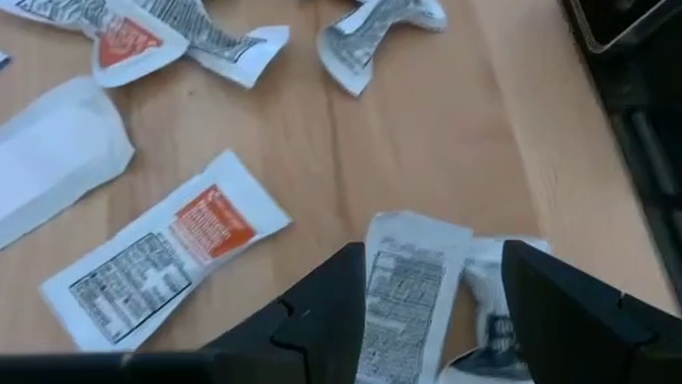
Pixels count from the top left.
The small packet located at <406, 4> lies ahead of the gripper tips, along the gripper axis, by 8 centimetres.
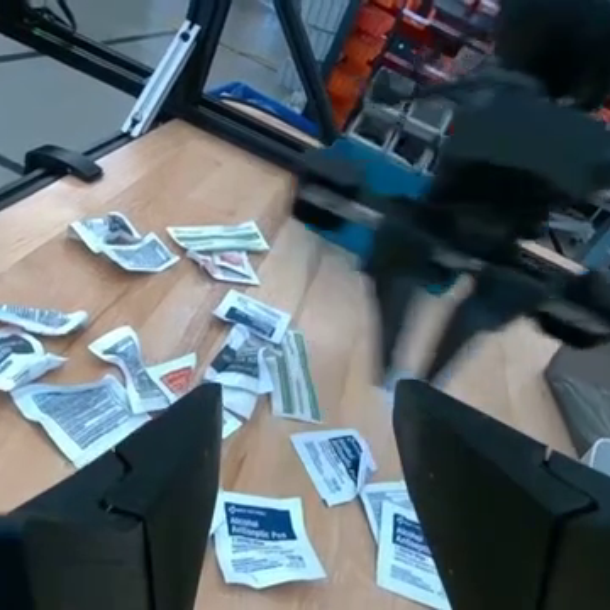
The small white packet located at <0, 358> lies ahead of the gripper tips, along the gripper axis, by 16 centimetres.
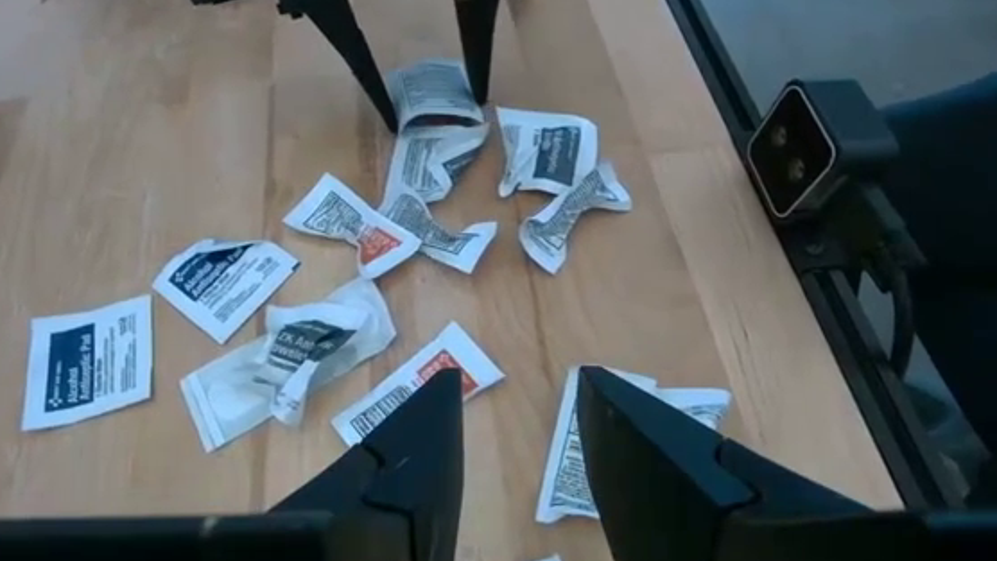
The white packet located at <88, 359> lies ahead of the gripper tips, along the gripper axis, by 12 centimetres.
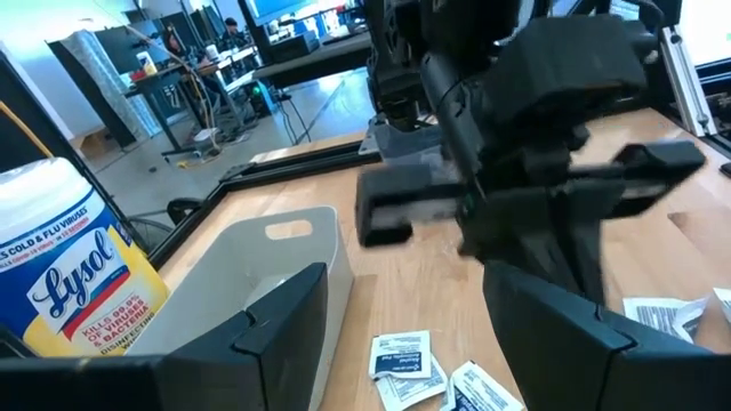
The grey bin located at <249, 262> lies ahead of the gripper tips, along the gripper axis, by 28 centimetres.
